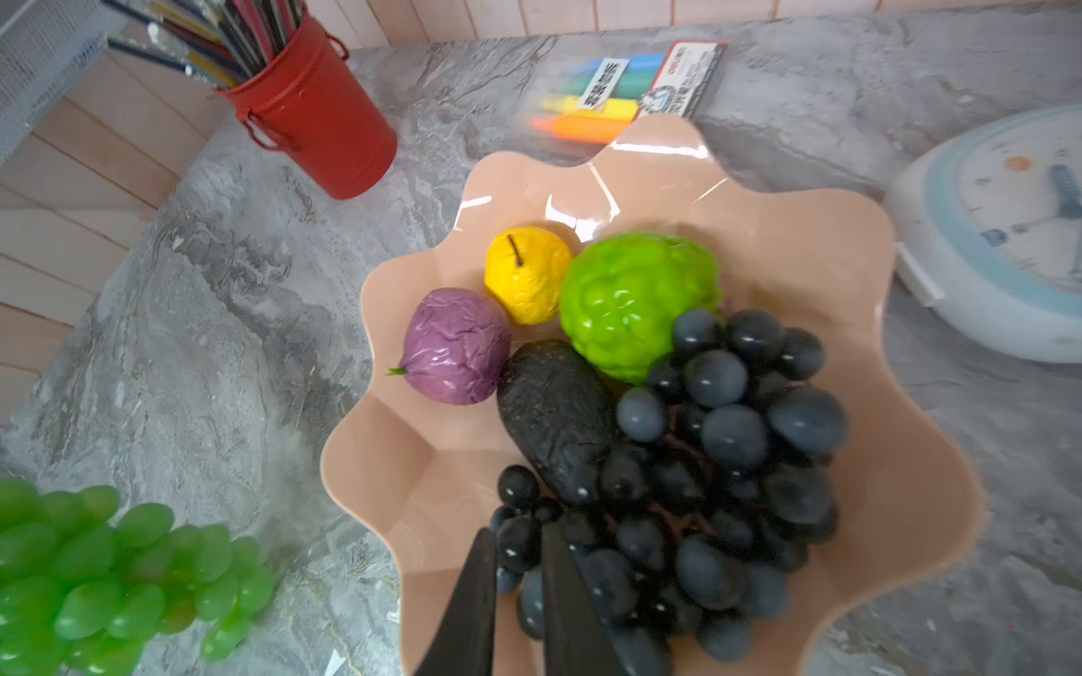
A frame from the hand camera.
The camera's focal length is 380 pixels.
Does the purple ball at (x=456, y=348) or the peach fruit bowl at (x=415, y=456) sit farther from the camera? The peach fruit bowl is farther.
